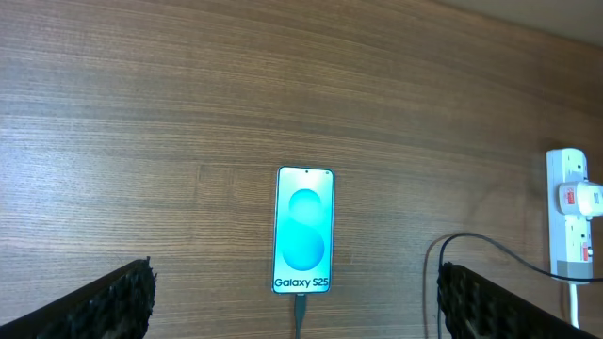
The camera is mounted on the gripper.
* **the phone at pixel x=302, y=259 approach depth from the jaw tips (inches):** 8
